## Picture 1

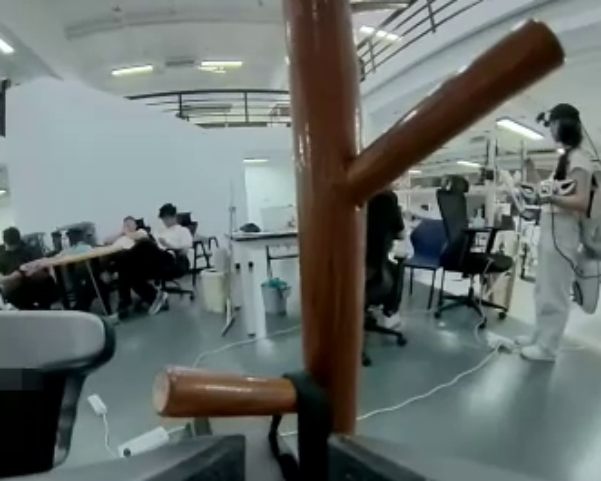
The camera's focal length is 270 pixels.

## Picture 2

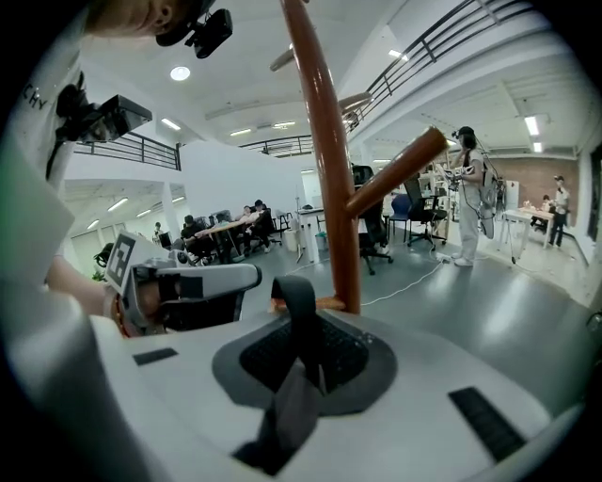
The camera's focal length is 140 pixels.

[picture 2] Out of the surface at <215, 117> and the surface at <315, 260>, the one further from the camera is the surface at <215, 117>.
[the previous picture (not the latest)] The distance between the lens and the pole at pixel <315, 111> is 0.12 m.
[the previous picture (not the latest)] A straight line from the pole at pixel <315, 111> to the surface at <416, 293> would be 3.08 m long.
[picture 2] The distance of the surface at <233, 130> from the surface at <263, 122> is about 1.75 m.
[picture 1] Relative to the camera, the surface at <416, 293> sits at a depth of 2.86 m.
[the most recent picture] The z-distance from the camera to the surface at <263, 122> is 6.37 m.
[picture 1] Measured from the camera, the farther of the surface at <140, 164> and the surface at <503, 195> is the surface at <140, 164>.
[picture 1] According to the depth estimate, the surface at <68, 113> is 3.39 m from the camera.
